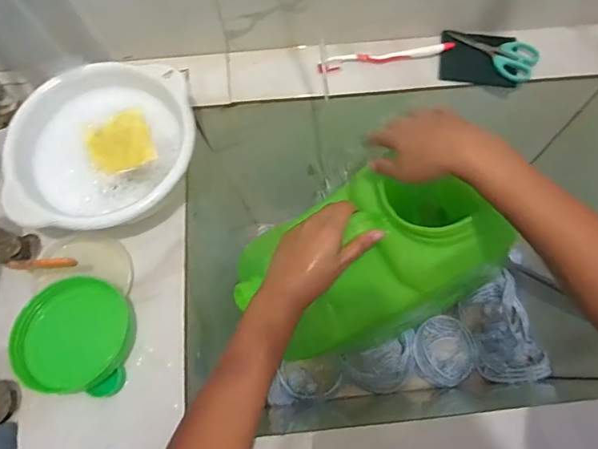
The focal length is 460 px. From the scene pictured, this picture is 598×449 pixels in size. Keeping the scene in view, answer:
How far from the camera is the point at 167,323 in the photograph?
1.709 ft

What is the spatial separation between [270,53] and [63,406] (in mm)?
504

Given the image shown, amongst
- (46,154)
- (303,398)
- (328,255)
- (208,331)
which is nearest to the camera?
(328,255)

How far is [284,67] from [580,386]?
0.72 m

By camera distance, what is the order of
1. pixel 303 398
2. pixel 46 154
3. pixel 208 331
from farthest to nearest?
pixel 303 398 > pixel 208 331 > pixel 46 154

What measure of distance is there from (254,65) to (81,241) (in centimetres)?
32.6

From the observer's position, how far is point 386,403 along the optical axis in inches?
34.19

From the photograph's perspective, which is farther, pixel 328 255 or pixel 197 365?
pixel 197 365

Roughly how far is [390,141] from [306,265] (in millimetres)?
144

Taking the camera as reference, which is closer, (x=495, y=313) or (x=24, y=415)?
(x=24, y=415)

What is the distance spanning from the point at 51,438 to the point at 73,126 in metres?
0.34

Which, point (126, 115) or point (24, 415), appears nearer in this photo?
point (24, 415)

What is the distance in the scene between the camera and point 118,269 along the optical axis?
0.54 metres

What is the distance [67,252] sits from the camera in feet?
1.77

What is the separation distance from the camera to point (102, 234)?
55.0 cm

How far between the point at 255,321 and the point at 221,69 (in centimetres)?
38.4

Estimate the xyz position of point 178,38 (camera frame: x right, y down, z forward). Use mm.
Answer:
(-164, -254, 628)

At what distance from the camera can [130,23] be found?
1.977 ft

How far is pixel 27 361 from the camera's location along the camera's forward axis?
19.29 inches

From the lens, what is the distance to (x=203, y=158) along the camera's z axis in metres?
0.73

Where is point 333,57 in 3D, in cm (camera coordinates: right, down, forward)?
(4.8, -23.1, 63.0)

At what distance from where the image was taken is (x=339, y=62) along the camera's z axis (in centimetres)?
63.4

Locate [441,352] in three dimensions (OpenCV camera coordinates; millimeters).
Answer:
(292, 261, 926)
